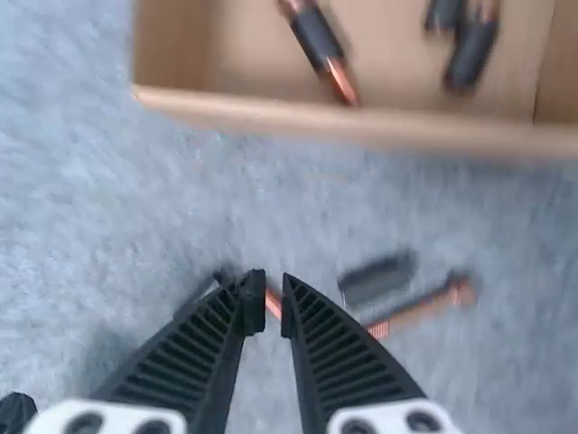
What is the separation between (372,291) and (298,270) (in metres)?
0.044

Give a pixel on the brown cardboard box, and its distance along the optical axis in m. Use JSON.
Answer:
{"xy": [361, 122], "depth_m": 0.154}

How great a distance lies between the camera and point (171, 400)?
0.265 feet

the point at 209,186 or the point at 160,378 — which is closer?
the point at 160,378

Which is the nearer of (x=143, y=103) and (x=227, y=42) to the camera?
(x=143, y=103)

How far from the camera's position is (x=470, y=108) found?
0.695ft

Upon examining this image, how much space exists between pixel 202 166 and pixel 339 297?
0.349 feet

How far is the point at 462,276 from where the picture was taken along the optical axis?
0.713 ft

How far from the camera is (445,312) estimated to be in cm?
21.9

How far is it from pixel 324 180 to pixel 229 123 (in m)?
0.060

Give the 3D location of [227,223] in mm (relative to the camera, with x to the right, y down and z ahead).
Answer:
(-40, 4, 231)

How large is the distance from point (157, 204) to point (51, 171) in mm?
68

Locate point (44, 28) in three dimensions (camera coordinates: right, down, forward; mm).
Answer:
(-149, -111, 239)

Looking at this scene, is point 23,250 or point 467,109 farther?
point 23,250

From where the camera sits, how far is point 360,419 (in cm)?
7.4

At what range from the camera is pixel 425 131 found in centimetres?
15.0

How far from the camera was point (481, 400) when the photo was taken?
220mm

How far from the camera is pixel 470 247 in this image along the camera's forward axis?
8.52 inches
